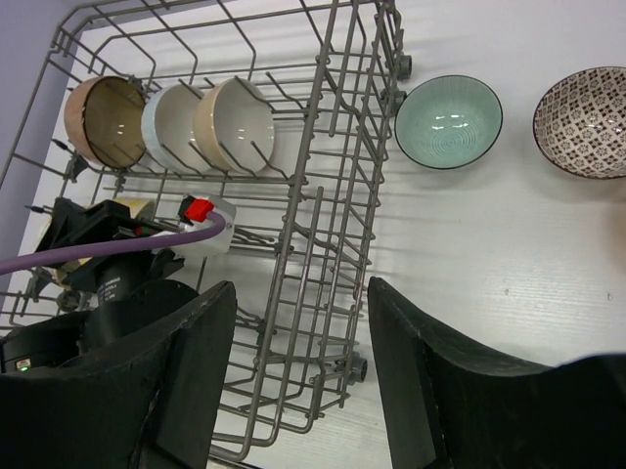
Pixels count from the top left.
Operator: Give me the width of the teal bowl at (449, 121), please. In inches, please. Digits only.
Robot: 4.4
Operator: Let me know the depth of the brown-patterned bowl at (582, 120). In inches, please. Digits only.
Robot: 15.8
